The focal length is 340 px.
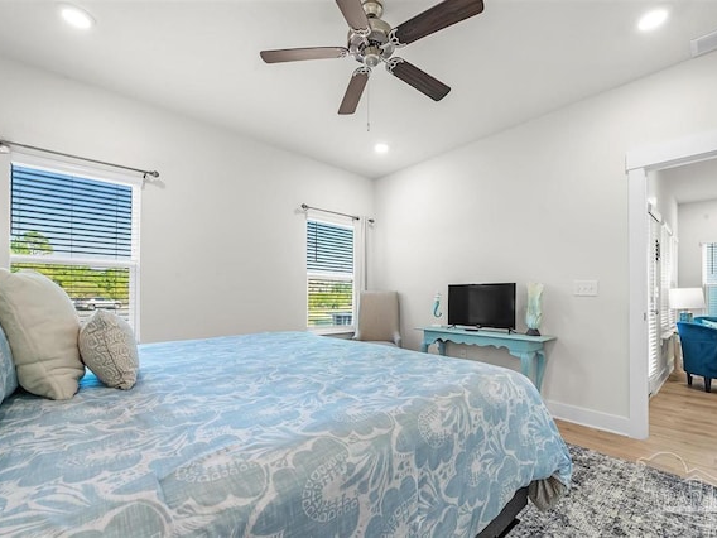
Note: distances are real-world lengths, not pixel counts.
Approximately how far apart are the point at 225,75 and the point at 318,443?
9.25ft

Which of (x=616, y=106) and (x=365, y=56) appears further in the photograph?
(x=616, y=106)

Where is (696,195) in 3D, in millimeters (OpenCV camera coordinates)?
(5220, -1138, 5170)

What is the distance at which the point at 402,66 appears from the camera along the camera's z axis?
210 cm

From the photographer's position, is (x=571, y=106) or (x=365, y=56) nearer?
(x=365, y=56)

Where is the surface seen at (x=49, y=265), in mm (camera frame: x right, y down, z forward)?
(-2335, -23, 2677)

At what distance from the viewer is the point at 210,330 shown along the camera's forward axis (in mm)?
3349

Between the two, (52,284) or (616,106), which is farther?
(616,106)

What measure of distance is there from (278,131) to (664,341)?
17.8 ft

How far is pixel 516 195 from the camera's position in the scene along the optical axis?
3.43m

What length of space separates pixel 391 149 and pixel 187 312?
2781mm

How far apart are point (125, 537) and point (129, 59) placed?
302cm

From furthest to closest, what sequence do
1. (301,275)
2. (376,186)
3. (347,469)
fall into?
1. (376,186)
2. (301,275)
3. (347,469)

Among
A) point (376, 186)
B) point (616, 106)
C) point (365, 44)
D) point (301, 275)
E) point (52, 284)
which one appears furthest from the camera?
point (376, 186)

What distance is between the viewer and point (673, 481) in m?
1.96

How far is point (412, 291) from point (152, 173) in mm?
3059

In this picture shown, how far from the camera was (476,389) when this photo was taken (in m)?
1.27

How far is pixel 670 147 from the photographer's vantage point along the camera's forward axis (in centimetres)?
249

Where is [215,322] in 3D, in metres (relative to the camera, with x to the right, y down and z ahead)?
(-1.39, 0.52, 3.39)

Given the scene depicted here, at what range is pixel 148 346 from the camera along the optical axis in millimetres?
2152

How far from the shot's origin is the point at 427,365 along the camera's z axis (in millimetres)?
1589

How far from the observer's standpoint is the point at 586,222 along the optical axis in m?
2.94

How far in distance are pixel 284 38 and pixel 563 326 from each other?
126 inches
